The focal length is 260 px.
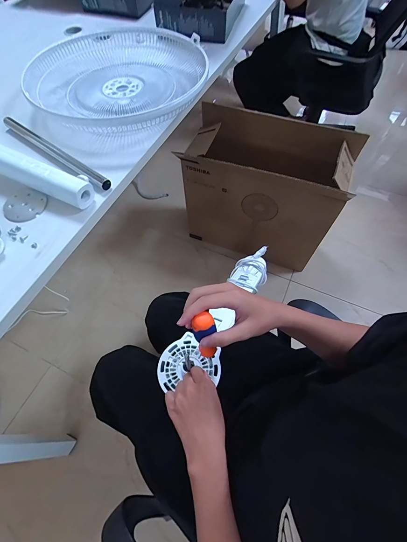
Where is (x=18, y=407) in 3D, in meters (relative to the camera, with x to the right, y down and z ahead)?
(-0.710, 0.527, 1.004)

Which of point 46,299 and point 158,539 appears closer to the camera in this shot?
point 158,539

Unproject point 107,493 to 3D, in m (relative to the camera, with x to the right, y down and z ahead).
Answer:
(-0.324, 0.748, 0.879)

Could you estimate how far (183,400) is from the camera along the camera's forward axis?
1.300 ft

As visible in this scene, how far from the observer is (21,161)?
0.50m

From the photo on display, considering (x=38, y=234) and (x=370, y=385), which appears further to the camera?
(x=38, y=234)

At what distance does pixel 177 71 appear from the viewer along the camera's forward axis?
0.71 metres

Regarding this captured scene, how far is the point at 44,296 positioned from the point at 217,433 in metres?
1.11

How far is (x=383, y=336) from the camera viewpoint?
1.270 ft

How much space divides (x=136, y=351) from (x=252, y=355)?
29.2 centimetres

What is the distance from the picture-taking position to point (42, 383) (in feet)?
3.43

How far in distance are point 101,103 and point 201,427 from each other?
2.425ft

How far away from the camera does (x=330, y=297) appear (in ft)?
3.90

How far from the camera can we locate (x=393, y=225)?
1226 millimetres

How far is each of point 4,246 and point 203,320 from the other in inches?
15.97

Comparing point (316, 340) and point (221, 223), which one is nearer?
point (316, 340)

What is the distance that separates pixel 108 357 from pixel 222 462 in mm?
374

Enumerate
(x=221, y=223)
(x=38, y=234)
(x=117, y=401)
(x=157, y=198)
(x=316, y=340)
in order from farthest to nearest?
1. (x=157, y=198)
2. (x=221, y=223)
3. (x=117, y=401)
4. (x=38, y=234)
5. (x=316, y=340)

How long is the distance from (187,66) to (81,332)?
3.423ft

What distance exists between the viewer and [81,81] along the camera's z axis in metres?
0.66

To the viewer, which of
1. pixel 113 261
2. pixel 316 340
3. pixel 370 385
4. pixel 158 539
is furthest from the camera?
pixel 113 261

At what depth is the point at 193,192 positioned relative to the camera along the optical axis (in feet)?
3.52

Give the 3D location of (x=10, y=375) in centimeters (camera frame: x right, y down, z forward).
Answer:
(-78.6, 42.8, 106.6)
